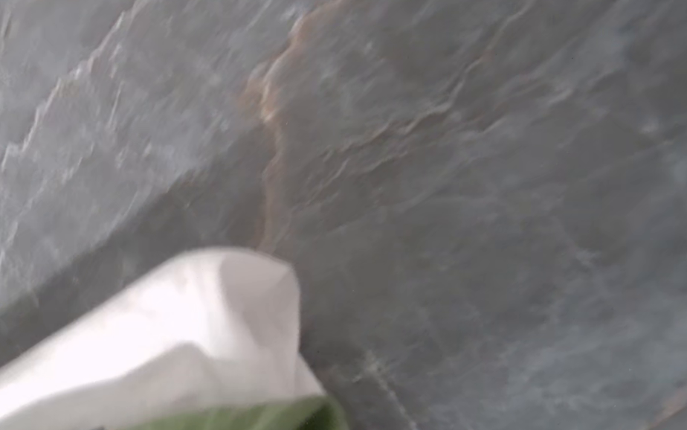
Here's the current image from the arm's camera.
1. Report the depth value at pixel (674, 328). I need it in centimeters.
12.8 centimeters
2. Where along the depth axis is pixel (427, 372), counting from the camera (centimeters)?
13.4 centimeters
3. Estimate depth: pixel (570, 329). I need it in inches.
5.1 inches
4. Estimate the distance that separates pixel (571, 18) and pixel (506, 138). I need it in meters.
0.025 meters
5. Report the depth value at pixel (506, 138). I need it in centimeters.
13.5 centimeters
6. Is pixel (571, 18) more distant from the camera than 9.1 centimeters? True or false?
True
